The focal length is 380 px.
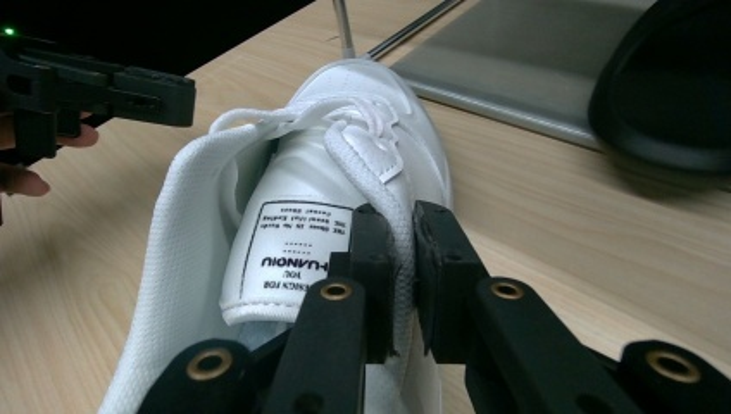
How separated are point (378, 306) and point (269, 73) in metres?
0.357

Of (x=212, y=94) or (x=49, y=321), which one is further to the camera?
(x=212, y=94)

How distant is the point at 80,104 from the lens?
18.3cm

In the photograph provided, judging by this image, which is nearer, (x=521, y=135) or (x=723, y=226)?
(x=723, y=226)

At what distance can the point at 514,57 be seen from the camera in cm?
30.8

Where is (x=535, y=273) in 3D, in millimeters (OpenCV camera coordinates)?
(84, 33, 183)

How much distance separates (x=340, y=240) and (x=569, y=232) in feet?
0.472

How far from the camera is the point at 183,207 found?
94mm

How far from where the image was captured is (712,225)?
0.603 ft

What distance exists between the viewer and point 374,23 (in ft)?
1.381

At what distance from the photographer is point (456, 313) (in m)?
0.077

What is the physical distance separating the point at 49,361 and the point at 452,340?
9.04 inches

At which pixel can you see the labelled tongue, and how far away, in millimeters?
(297, 250), 100 millimeters

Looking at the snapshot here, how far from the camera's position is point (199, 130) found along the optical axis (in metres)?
0.331

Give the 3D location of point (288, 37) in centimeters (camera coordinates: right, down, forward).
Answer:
(-8.9, -19.9, 43.8)

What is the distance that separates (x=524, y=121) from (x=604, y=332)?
14.4 cm

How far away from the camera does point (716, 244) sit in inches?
6.98
